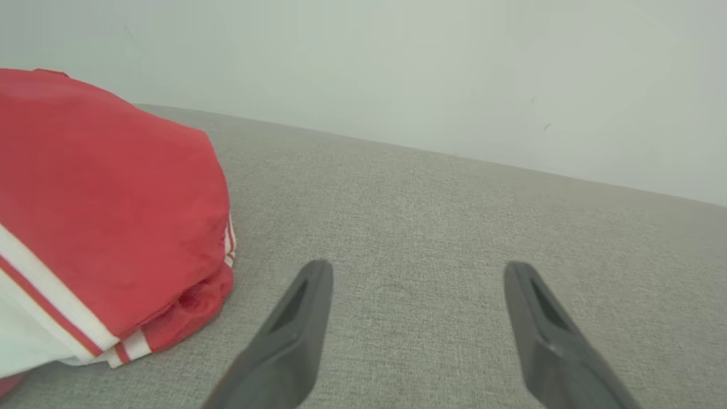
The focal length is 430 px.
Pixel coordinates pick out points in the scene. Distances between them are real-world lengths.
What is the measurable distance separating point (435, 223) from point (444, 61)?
0.361m

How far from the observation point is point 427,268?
26.8 cm

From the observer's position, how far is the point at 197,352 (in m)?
0.203

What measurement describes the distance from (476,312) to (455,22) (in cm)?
45.8

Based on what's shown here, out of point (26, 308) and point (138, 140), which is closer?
point (26, 308)

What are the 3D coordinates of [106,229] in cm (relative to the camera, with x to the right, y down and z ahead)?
(-11.5, 1.1, 19.8)

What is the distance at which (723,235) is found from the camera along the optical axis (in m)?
0.372

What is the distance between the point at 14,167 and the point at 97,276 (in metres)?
0.060

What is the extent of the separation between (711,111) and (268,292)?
694mm

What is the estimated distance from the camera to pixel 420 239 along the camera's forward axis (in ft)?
0.964

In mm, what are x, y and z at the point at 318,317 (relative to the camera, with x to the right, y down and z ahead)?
(-9, 24, 88)

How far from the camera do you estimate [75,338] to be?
0.578ft

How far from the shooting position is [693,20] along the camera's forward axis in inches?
21.36

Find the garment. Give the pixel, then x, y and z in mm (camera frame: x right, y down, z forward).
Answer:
(13, 216), at (-148, 5, 188)

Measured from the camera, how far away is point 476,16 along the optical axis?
0.573 meters

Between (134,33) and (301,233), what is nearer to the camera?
(301,233)

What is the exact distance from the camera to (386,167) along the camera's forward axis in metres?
0.395

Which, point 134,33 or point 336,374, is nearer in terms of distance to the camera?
point 336,374
